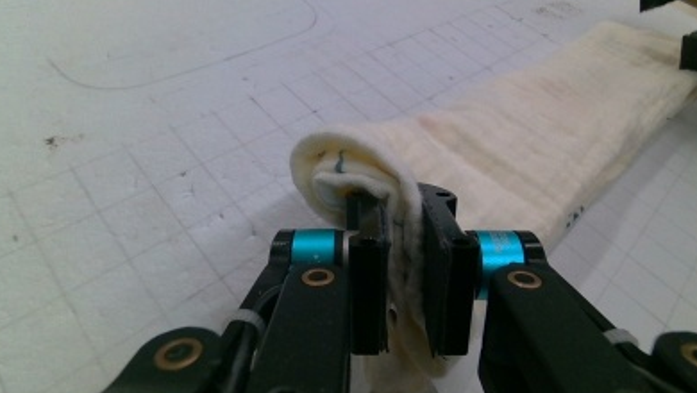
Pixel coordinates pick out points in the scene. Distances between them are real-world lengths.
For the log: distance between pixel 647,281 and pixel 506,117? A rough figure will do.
roughly 92 mm

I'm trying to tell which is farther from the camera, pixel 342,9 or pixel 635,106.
pixel 342,9

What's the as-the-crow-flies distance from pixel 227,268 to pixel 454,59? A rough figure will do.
roughly 184 mm

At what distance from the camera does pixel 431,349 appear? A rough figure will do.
roughly 84 mm

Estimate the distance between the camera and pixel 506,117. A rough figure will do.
roughly 185 mm

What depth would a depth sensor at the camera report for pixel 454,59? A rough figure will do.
roughly 236 mm

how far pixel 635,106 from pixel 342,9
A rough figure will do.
roughly 180 mm

